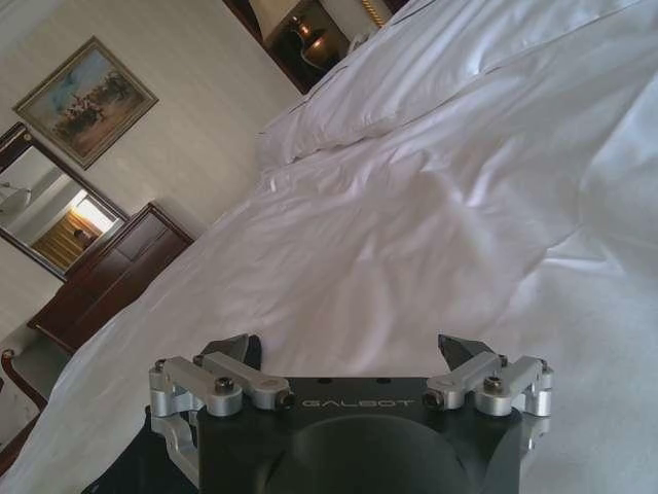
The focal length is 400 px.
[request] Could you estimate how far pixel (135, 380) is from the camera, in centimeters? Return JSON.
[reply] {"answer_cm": 69.4}
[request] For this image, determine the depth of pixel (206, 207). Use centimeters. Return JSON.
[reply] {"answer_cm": 338.4}
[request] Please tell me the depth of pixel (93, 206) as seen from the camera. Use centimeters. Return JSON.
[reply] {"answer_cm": 307.8}
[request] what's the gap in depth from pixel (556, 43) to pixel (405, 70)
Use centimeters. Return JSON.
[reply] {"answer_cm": 20.6}
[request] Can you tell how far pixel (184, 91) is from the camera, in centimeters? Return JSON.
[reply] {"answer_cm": 320.6}
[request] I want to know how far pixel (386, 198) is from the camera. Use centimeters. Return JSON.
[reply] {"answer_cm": 51.5}
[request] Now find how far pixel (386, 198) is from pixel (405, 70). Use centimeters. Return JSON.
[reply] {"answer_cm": 22.1}
